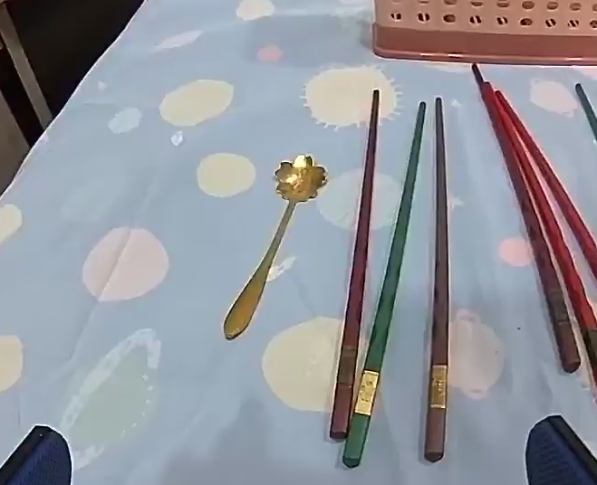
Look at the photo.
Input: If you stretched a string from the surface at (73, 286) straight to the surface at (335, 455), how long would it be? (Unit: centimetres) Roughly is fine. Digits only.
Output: 16
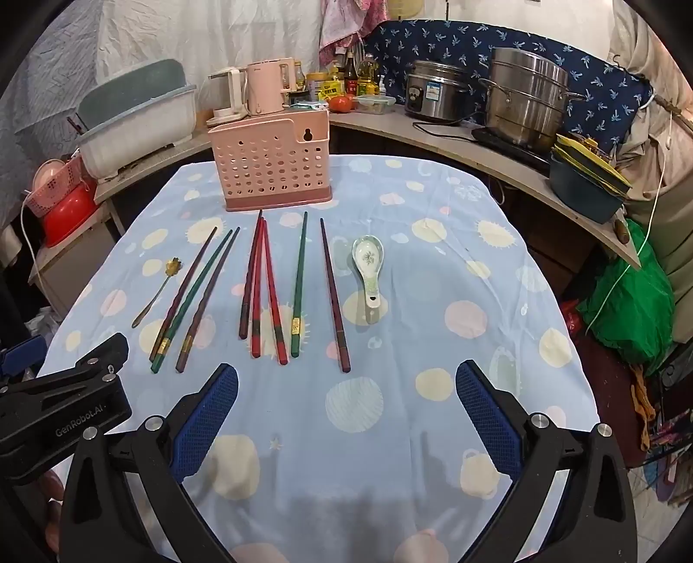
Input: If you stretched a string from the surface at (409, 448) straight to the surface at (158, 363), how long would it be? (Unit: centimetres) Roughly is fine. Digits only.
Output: 24
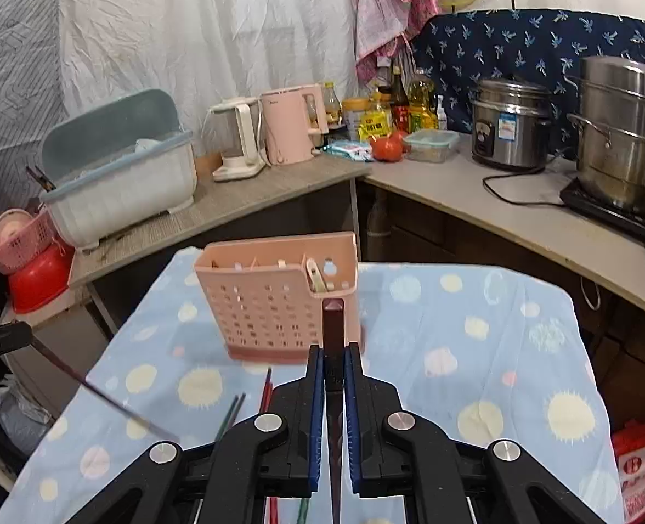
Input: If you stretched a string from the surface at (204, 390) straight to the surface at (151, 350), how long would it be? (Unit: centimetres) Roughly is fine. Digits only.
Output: 14
